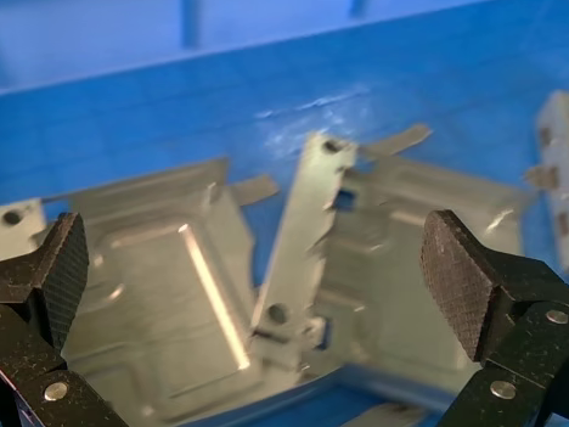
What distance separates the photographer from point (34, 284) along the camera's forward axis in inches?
4.51

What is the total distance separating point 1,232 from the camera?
0.649ft

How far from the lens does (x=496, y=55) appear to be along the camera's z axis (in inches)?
14.72

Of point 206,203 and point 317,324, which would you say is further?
point 206,203

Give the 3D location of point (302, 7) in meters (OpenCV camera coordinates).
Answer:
(0.011, -0.134, 0.343)

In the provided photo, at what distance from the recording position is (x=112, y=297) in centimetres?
21.9

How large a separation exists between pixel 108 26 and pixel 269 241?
0.508ft

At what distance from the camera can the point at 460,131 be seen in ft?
1.051

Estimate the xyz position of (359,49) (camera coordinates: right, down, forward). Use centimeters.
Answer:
(4.9, -11.0, 35.8)

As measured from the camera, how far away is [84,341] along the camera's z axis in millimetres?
205

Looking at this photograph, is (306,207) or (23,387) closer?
(23,387)

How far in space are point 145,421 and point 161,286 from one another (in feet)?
0.186

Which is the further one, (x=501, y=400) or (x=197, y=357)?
(x=197, y=357)

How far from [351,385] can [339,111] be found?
16.5 cm

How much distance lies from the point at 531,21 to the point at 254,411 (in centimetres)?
35.7

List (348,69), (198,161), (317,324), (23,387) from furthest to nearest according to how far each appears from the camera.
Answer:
(348,69), (198,161), (317,324), (23,387)

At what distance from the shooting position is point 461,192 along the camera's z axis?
0.276 meters

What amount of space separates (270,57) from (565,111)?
0.559 feet

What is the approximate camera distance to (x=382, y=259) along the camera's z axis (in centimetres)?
25.0

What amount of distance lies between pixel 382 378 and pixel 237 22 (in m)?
0.227

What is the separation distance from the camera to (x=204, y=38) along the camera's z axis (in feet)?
1.060

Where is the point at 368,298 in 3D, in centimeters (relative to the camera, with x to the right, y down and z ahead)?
(3.5, 3.6, 23.5)

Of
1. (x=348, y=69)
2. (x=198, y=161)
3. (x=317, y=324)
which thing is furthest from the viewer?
(x=348, y=69)
